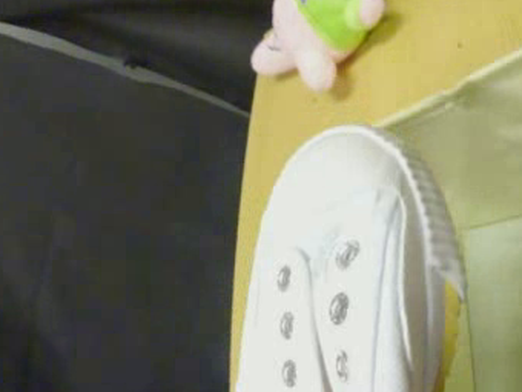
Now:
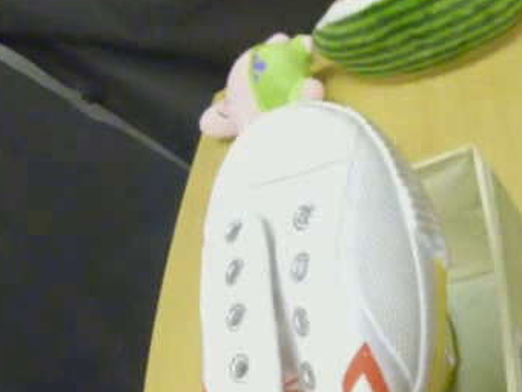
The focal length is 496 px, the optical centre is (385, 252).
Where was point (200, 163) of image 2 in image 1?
[258, 110]
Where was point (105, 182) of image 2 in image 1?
[163, 145]
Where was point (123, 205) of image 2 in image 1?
[188, 166]
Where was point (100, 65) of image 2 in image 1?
[132, 26]
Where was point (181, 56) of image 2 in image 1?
[217, 1]
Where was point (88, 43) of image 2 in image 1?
[113, 6]
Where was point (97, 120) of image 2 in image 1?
[142, 84]
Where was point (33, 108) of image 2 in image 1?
[69, 83]
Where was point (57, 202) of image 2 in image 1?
[115, 174]
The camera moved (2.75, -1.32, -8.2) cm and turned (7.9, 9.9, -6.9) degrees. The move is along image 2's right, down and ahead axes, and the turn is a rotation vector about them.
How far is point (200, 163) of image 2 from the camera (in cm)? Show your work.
Same point in image 1: (258, 110)
Lens distortion: too large to triangulate
Depth ~ 79.0 cm
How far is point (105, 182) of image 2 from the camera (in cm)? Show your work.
Same point in image 1: (163, 145)
Lens distortion: too large to triangulate
Depth ~ 92.0 cm
